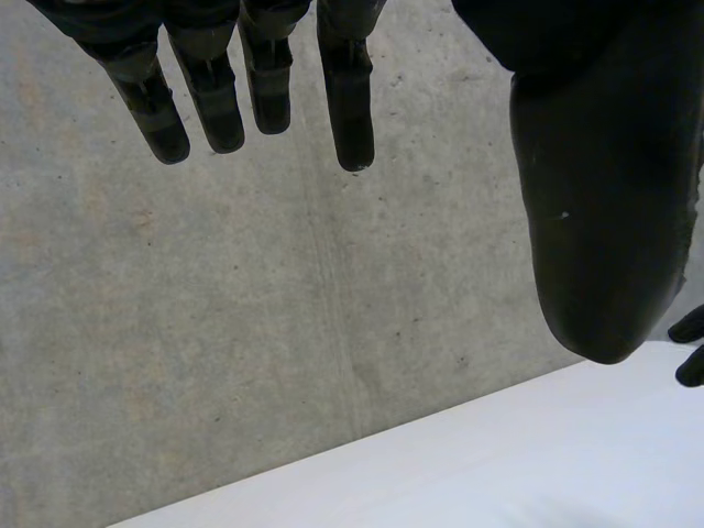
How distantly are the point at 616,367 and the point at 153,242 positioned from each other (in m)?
0.821

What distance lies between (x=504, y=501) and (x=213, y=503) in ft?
1.291

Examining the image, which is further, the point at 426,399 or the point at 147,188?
the point at 426,399

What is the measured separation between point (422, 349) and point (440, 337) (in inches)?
1.53

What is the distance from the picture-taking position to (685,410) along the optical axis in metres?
0.607

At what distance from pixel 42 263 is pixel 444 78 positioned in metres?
0.682

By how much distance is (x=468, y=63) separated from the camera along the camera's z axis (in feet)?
2.490

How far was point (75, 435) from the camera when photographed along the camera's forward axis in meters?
0.587

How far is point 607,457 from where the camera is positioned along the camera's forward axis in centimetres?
54.5

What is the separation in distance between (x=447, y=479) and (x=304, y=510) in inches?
7.56

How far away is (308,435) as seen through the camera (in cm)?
68.6

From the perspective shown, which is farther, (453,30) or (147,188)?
(453,30)

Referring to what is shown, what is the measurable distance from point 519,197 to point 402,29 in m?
0.362

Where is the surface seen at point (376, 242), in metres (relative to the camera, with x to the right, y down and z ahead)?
(0.039, -0.042, 0.714)

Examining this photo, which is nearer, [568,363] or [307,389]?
[307,389]

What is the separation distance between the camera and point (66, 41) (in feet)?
1.881

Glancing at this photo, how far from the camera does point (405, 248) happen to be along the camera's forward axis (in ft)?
2.393

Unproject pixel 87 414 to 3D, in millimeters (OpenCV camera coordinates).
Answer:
(-367, 202, 590)

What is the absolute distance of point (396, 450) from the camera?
65.7cm

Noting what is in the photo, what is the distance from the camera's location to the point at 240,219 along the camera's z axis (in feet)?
2.122

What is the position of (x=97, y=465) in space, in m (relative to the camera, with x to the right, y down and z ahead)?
(-0.356, 0.276, 0.595)
